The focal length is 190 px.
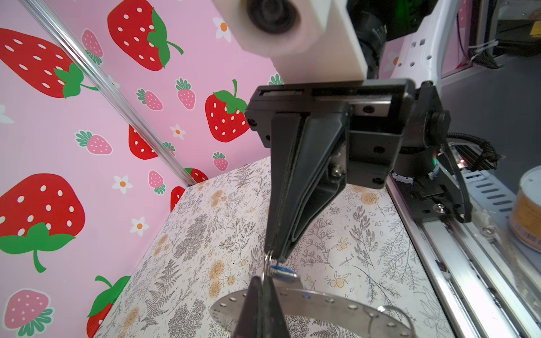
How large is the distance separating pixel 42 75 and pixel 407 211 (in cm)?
95.2

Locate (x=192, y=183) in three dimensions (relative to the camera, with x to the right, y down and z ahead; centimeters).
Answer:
(-32.8, 2.8, 89.0)

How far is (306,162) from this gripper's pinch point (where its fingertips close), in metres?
0.06

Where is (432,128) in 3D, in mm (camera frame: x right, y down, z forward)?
(233, -62, 259)

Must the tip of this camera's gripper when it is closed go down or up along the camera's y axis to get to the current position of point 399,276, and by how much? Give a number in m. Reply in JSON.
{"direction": "down", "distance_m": 0.074}

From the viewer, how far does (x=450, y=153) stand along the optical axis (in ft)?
0.94

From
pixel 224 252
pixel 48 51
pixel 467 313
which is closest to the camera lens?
pixel 467 313

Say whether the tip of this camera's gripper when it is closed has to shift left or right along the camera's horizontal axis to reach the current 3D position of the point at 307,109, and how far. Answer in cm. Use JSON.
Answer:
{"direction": "right", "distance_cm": 2.7}

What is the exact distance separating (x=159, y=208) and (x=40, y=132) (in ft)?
1.25

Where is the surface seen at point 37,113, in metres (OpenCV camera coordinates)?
(-0.607, -0.163, 0.511)

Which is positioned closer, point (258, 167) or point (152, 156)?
point (258, 167)

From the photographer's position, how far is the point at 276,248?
0.10 meters

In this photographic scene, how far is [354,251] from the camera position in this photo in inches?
12.07

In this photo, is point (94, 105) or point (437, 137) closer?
point (437, 137)

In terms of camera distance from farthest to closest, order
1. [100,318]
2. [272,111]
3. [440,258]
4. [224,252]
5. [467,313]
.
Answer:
[100,318], [224,252], [440,258], [467,313], [272,111]

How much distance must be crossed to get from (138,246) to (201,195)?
0.25 m

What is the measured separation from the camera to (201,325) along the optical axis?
346 millimetres

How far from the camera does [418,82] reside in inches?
10.40

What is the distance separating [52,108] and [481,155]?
3.254 feet

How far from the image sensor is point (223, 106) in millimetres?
651

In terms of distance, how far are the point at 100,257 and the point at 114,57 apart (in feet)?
1.91

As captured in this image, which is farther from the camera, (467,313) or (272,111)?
(467,313)

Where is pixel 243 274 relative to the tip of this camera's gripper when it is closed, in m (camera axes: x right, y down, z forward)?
(-0.038, 0.131, 0.284)

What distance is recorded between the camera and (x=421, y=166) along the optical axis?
308mm

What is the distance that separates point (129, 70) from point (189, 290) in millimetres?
668

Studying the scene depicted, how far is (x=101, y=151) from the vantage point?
2.030 feet

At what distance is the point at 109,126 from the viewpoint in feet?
2.17
